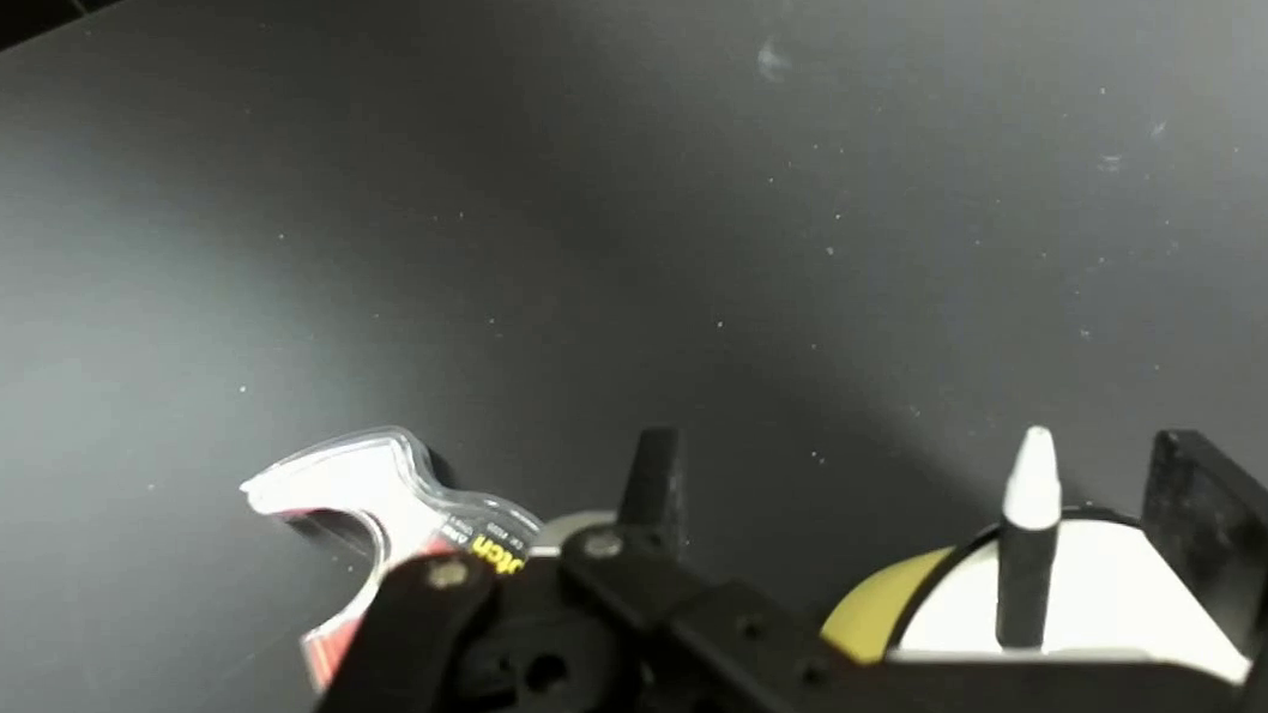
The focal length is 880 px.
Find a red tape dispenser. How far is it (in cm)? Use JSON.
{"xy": [361, 475], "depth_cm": 22.6}
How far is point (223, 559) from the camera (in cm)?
22.9
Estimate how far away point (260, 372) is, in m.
0.24
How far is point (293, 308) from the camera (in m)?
0.25
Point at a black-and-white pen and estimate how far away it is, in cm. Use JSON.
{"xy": [1032, 493], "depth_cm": 16.5}
